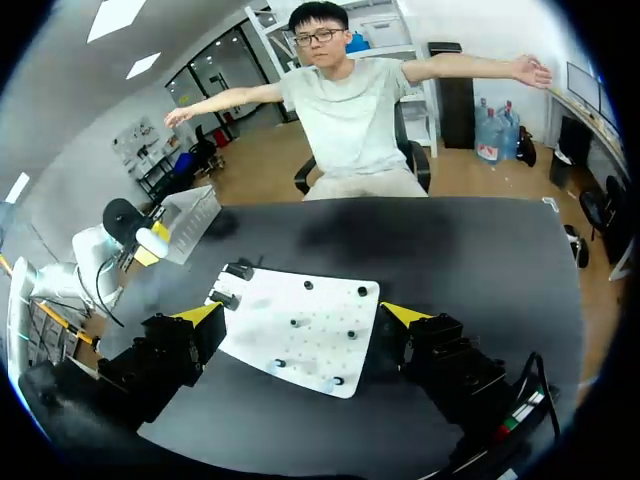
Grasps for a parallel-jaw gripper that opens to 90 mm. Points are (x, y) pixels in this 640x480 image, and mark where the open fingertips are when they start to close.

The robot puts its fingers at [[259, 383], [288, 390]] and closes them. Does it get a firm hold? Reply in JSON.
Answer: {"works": false, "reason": "misses"}

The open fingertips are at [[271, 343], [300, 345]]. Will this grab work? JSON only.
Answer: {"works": false, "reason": "misses"}

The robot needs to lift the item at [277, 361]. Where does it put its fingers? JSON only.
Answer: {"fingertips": [[277, 374], [285, 353]]}

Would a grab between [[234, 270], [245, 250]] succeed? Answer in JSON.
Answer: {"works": false, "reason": "finger_hits_object"}

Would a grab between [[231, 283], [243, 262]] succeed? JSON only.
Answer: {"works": true}

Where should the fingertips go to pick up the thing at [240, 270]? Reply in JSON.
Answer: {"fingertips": [[236, 283], [246, 264]]}

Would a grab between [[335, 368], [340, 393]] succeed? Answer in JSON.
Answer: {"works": true}

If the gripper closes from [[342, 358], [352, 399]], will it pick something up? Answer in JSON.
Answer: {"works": false, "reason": "slips"}

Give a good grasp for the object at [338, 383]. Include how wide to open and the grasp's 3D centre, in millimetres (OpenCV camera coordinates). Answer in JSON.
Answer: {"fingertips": [[334, 368], [341, 393]], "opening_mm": 33, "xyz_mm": [34, 173, 202]}

